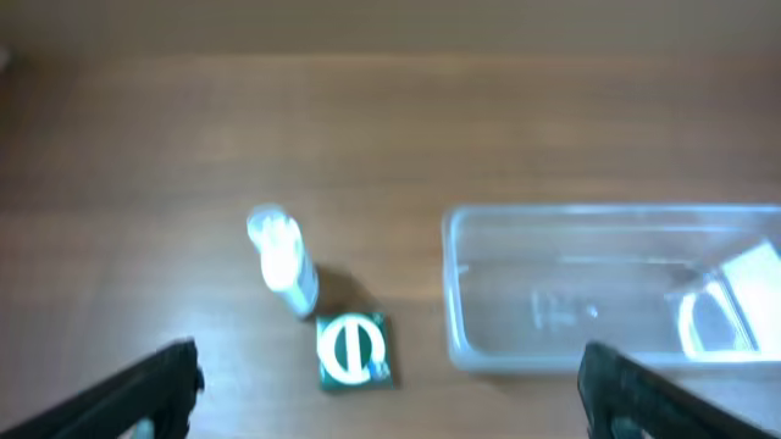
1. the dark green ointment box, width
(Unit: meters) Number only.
0.063
